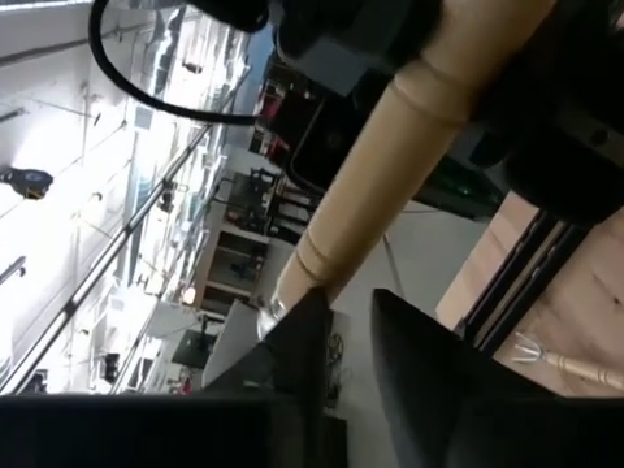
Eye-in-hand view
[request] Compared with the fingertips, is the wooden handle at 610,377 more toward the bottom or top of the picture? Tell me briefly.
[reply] The wooden handle at 610,377 is nearer the bottom of the picture than the fingertips.
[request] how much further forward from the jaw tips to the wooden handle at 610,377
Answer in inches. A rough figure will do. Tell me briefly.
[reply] Approx. 10 inches.
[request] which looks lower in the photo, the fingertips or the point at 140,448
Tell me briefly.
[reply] The point at 140,448 is lower in the photo.
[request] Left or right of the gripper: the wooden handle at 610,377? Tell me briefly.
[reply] Right, no doubt.
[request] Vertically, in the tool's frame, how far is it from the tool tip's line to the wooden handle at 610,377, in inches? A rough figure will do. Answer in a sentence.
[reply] It's 8 inches down.
